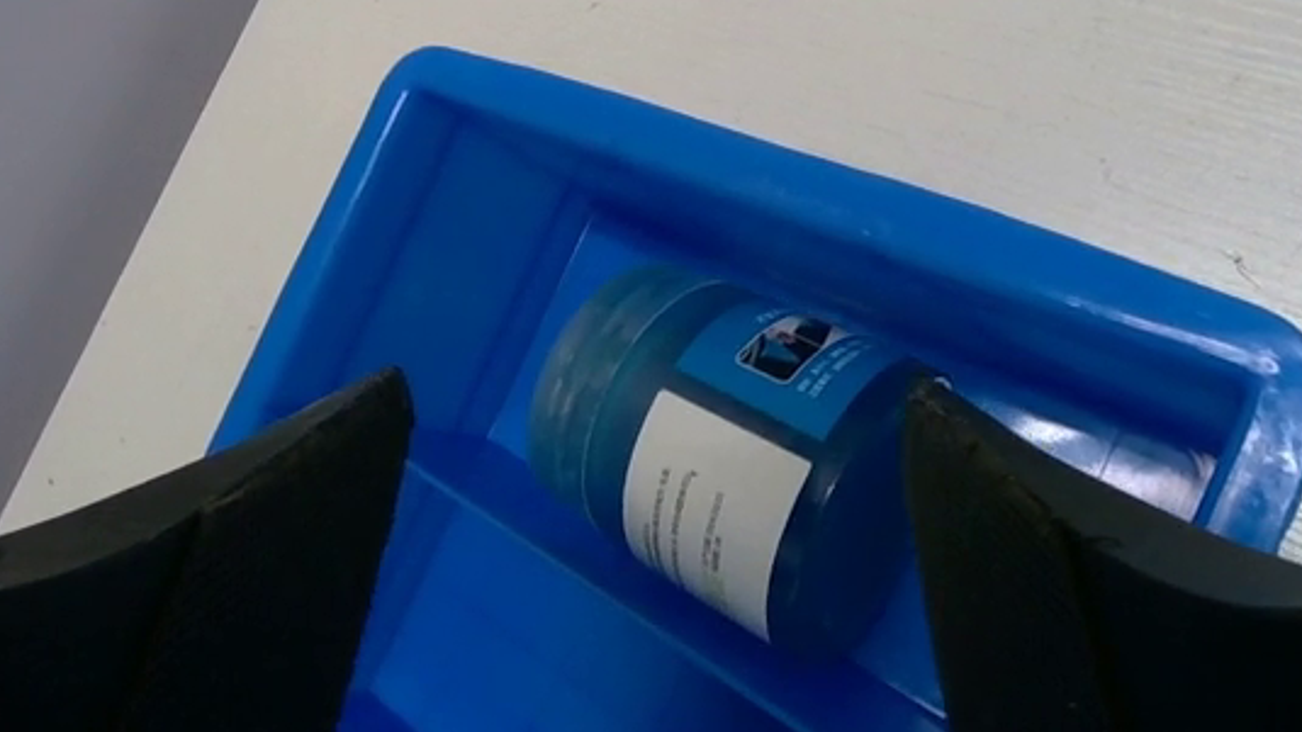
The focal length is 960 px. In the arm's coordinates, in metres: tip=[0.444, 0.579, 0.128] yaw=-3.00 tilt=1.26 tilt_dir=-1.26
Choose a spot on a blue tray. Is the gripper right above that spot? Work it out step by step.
Blue tray: pixel (548, 706)
Going straight down, the gripper lands at: (740, 429)
Error right in the image ≈ -0.090 m
Error up in the image ≈ -0.056 m
Image right, in the arm's axes = (cos(yaw), sin(yaw)) = (cos(-3.00), sin(-3.00)) = (-0.990, -0.141)
Image up, in the arm's axes = (-sin(yaw), cos(yaw)) = (0.141, -0.990)
Move = error right × image right + error up × image up = -0.090 × (-0.990, -0.141) + (-0.056) × (0.141, -0.990) = (0.081, 0.068) m
New position = tip + move = (0.444, 0.579) + (0.081, 0.068) = (0.525, 0.647) m
Distance to move = √(0.081² + 0.068²) = 0.106 m
Lined up (within 0.02 m)? 0.106 ≥ 0.02, so no
